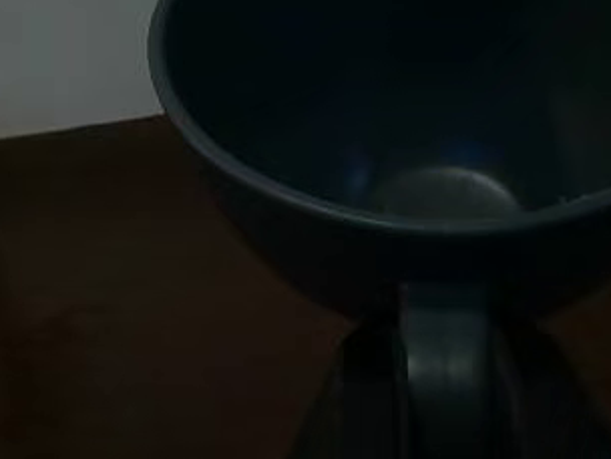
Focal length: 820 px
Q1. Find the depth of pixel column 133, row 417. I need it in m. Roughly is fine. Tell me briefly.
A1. Estimated at 0.33 m.

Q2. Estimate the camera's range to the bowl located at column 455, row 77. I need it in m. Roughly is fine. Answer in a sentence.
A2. I'd say 0.17 m.

